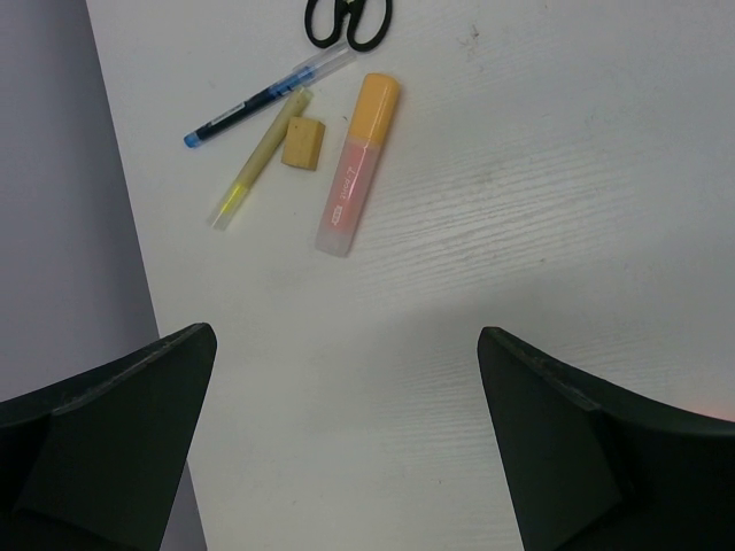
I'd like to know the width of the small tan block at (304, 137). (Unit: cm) 2.4 cm
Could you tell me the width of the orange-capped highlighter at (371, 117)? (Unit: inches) 0.9 in
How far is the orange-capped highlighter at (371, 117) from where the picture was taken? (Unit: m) 0.281 m
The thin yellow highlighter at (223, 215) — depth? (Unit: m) 0.332 m
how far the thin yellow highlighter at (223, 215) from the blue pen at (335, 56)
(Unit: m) 0.137 m
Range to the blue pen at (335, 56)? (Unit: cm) 30.1 cm
